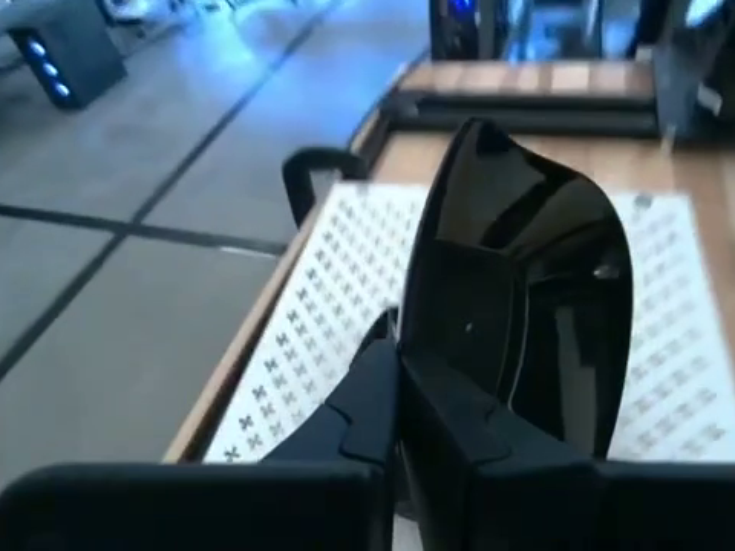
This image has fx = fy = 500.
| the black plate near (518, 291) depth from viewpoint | 0.14 meters |
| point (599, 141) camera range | 0.57 meters |
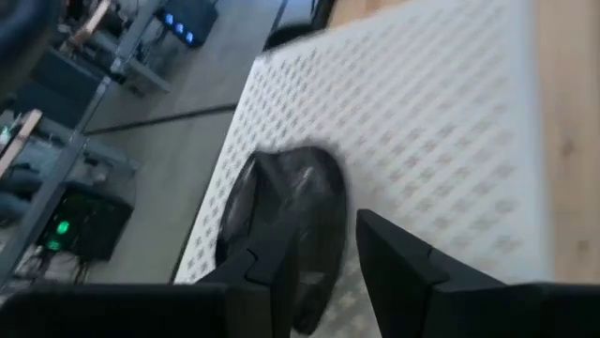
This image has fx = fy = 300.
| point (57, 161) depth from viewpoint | 2.45 meters |
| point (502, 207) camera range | 0.12 meters |
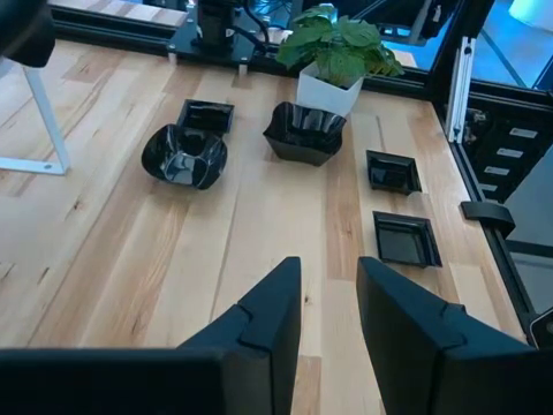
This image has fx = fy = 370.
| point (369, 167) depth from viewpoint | 0.44 meters |
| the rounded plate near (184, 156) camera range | 0.41 meters |
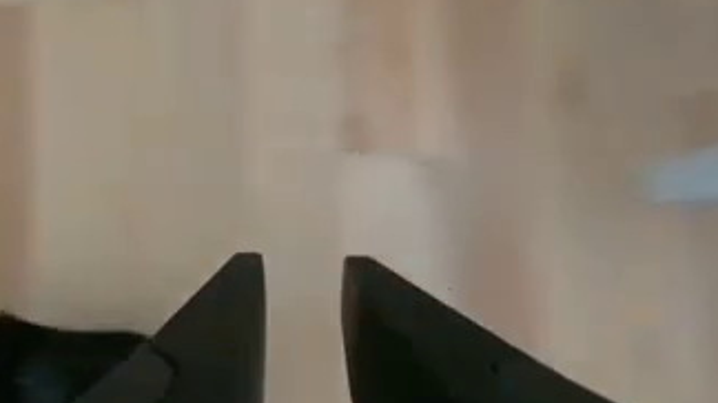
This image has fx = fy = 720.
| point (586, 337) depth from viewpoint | 0.33 meters |
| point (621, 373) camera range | 0.33 meters |
